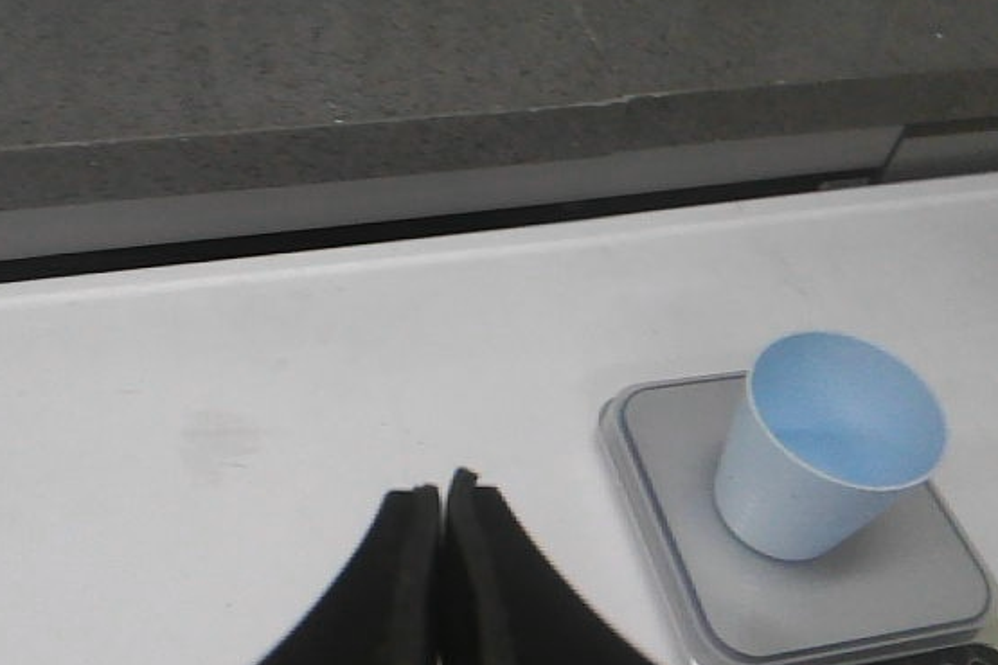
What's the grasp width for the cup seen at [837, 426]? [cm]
9.7 cm

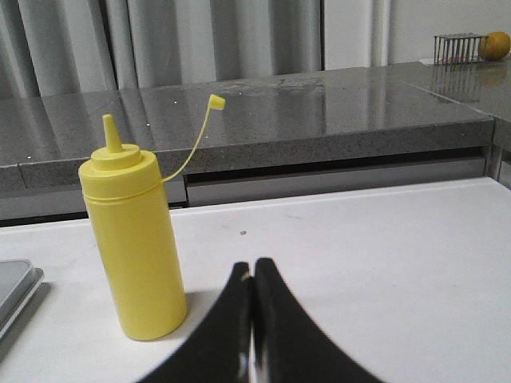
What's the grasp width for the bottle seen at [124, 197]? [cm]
5.7 cm

